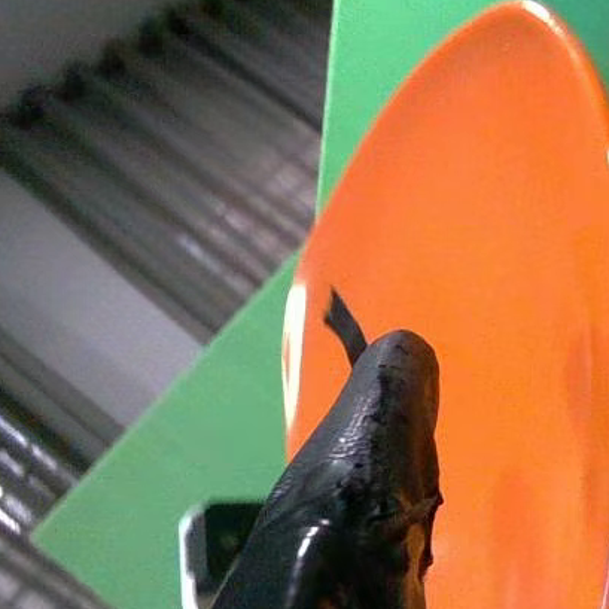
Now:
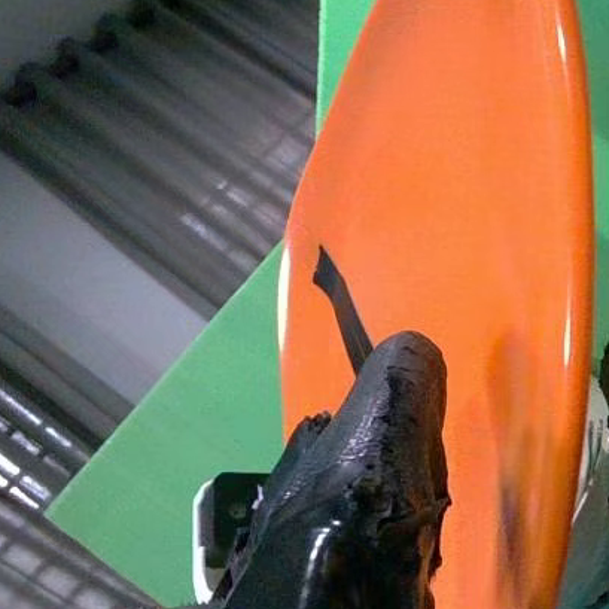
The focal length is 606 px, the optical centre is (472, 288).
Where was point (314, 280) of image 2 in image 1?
[326, 323]
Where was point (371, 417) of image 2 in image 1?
on the gripper
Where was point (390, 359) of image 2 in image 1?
on the gripper
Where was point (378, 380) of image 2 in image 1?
on the gripper
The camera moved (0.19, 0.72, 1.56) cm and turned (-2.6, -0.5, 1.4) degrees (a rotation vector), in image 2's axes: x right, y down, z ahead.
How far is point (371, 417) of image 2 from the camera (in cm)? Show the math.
In image 1: it moves with the camera, so can't triangulate
Depth by eye ≈ 7.2 cm
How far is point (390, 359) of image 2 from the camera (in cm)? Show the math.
In image 1: it moves with the camera, so can't triangulate
Depth by eye ≈ 8.6 cm
